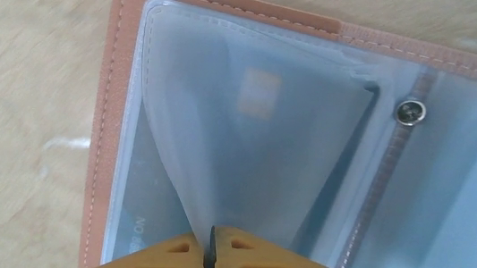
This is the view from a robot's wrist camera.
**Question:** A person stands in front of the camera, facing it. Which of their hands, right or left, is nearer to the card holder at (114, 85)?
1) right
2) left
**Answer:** 1

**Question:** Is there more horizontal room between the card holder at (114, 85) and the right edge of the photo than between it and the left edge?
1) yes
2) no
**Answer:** 1

